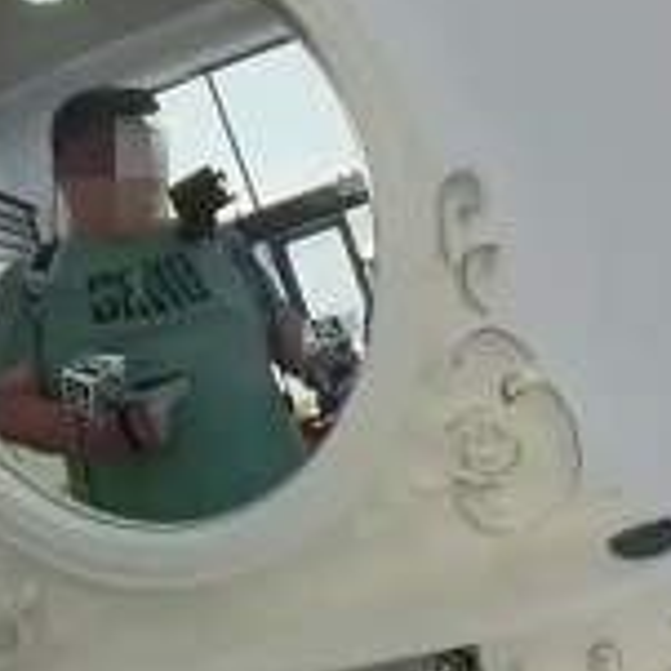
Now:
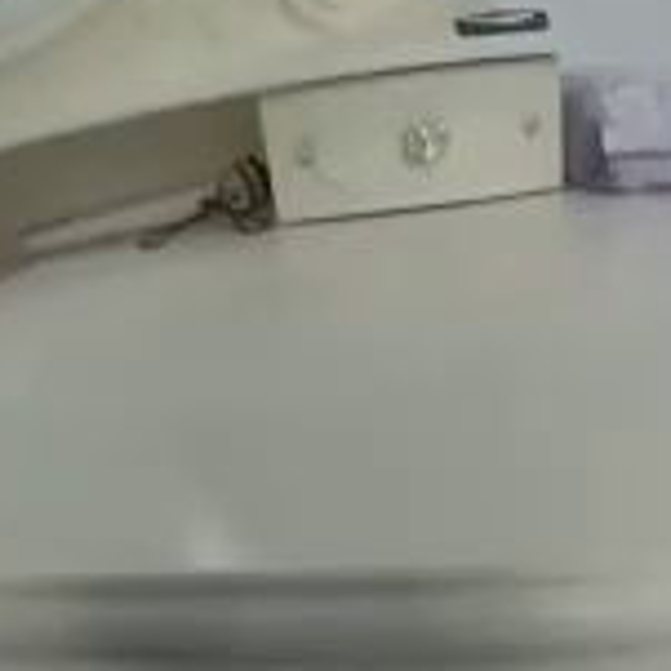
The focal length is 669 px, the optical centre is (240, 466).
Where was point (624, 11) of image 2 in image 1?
out of view
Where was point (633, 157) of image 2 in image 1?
out of view
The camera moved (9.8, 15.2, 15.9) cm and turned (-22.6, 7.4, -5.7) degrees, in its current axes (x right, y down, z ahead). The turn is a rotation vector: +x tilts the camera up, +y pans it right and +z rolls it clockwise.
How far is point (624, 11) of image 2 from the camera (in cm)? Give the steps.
Match in image 1: out of view, so can't triangulate
Depth ~ 39.0 cm
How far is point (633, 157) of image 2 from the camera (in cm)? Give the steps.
Match in image 1: out of view, so can't triangulate
Depth ~ 32.2 cm
